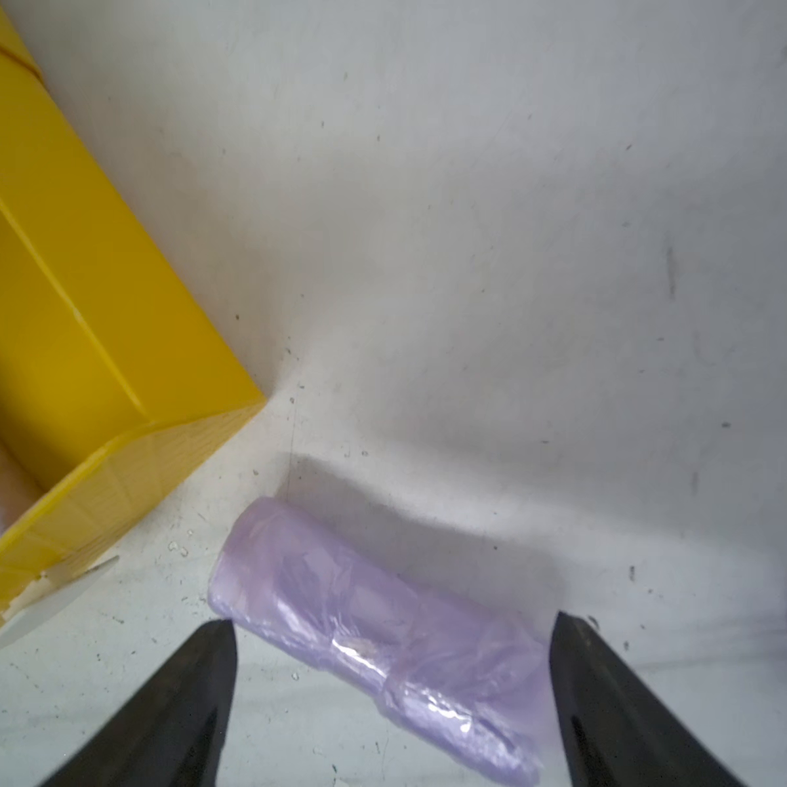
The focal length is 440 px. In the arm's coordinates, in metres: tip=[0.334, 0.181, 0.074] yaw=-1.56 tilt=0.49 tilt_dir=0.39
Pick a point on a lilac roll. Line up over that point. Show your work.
Lilac roll: pixel (448, 662)
Where the gripper would land: (427, 553)
Gap right in the picture ≈ 0.010 m
Gap up in the picture ≈ -0.016 m
Picture right, in the arm's axes = (cos(yaw), sin(yaw)) = (cos(-1.56), sin(-1.56)) = (0.011, -1.000)
Picture up, in the arm's axes = (-sin(yaw), cos(yaw)) = (1.000, 0.011)
Move = gap right × picture right + gap up × picture up = 0.010 × (0.011, -1.000) + (-0.016) × (1.000, 0.011) = (-0.016, -0.010) m
Target = tip + move = (0.334, 0.181) + (-0.016, -0.010) = (0.318, 0.171) m
Length of the move = √((-0.016)² + (-0.010)²) = 0.019 m
Lined up before the move (within 0.02 m)? 0.019 < 0.02, so yes
